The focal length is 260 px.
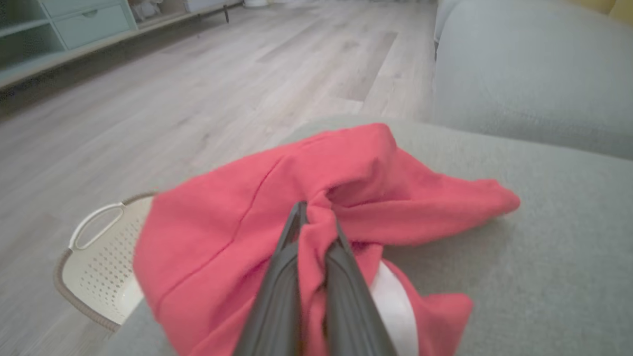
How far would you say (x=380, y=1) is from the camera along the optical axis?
3075 millimetres

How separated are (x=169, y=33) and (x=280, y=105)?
67.89 inches

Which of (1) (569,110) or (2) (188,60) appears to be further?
(2) (188,60)

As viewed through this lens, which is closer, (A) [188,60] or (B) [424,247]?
(B) [424,247]

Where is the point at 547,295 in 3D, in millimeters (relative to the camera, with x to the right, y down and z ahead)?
(132, 67, 142)

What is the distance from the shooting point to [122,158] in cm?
87.4

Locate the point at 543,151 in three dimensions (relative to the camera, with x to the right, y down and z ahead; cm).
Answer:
(22.6, -2.7, 25.4)

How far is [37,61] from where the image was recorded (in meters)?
1.19

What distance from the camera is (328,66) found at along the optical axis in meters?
1.48

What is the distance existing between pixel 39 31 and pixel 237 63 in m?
1.00

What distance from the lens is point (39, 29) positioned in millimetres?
1207

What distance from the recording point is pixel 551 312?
0.440 feet

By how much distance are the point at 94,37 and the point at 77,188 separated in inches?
44.77

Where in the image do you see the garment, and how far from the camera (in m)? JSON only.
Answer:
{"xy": [221, 234], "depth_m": 0.128}

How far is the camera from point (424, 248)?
0.17m

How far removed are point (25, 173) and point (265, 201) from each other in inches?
47.74

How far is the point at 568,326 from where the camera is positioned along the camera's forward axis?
0.421ft

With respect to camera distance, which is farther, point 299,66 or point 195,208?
point 299,66
